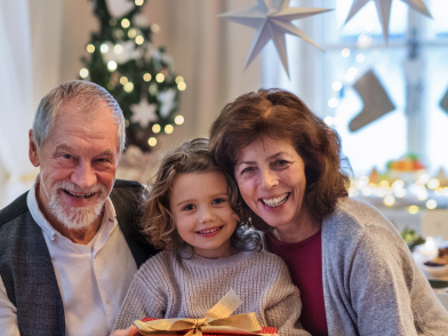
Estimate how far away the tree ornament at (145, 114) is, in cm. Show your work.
Edges: (143, 97), (143, 128)
True span ≈ 21.3 cm
Span in the image = 128 - 97 = 31 px
Focal length ≈ 560 px
Depth = focal length × true span / span in the image = 560 × 21.3 / 31 = 384.8 cm
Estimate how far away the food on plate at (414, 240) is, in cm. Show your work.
Edges: (404, 227), (418, 245)
True span ≈ 9.5 cm
Span in the image = √((418 - 404)² + (245 - 227)²) = 23 px
Depth = focal length × true span / span in the image = 560 × 9.5 / 23 = 231.3 cm
